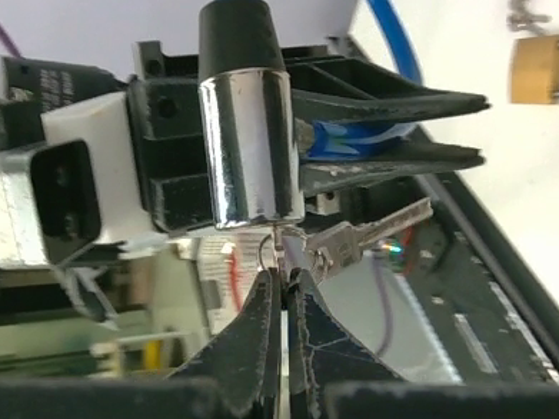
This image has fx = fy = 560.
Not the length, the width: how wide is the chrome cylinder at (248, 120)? 2.2 centimeters
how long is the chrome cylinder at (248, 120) 3.9 centimeters
